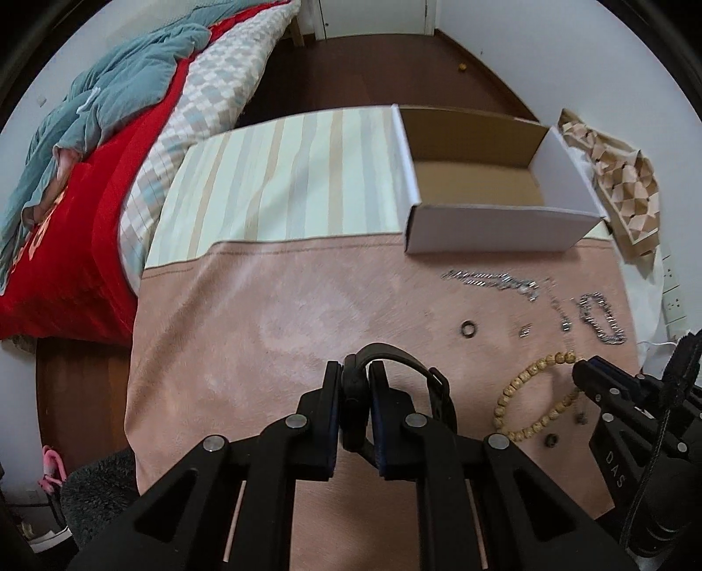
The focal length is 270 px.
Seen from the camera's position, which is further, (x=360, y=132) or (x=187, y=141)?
(x=187, y=141)

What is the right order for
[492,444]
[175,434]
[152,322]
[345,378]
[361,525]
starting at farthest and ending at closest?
1. [152,322]
2. [175,434]
3. [361,525]
4. [345,378]
5. [492,444]

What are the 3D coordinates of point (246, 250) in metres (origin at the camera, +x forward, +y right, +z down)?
(0.235, -0.100, -0.045)

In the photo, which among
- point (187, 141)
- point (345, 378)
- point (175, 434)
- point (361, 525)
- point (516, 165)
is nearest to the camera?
point (345, 378)

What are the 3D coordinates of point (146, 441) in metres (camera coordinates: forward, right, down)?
(0.185, -0.212, 0.147)

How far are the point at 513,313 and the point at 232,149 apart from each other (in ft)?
1.241

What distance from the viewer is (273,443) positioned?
0.207 feet

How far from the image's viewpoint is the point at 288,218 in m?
0.245

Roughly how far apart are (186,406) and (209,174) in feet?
0.895

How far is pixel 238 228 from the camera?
0.235 m

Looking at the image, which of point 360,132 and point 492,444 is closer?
point 492,444

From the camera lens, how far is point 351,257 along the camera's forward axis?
0.756 ft

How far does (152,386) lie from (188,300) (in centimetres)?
9.7

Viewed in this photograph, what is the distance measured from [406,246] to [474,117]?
15.1 cm

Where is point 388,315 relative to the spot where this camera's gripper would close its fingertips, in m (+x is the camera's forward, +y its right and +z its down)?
(0.082, 0.028, -0.021)

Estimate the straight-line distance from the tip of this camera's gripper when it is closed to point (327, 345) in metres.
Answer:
0.081

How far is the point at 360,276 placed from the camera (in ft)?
0.735

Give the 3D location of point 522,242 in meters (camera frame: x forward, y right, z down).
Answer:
(0.199, 0.149, -0.049)

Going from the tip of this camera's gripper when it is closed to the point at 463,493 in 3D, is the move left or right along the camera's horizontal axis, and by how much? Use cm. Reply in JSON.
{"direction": "right", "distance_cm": 2.5}

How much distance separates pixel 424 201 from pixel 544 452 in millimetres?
261

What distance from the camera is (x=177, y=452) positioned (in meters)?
0.183

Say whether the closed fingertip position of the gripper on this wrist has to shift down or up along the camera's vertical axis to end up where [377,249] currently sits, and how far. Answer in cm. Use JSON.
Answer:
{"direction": "up", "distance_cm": 7.7}

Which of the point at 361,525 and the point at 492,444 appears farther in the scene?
the point at 361,525

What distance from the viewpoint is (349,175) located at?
0.259 m

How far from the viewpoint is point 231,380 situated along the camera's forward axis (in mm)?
204

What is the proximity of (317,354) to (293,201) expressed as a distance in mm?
149

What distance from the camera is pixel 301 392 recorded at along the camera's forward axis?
0.199 m
